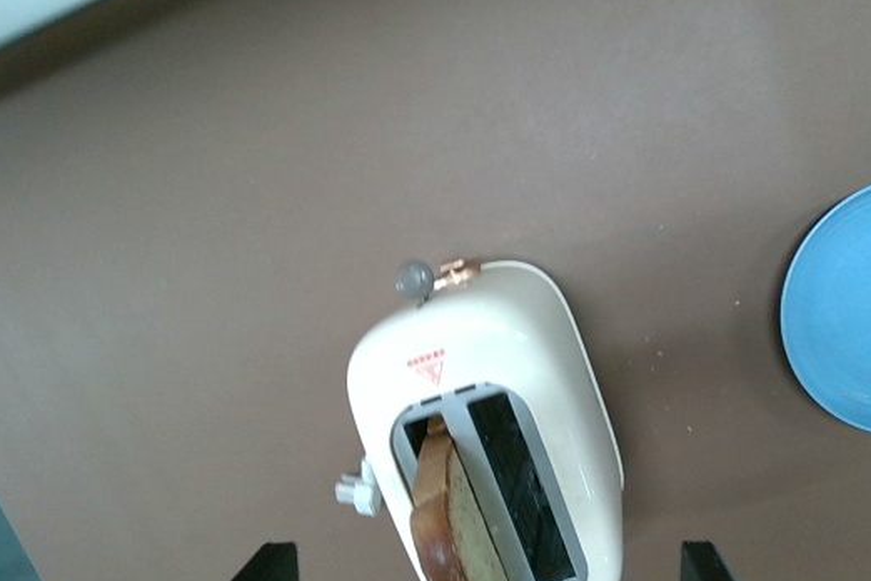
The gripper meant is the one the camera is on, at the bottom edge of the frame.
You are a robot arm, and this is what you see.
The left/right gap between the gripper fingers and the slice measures 31 mm left.
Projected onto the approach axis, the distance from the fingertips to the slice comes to 151 mm.
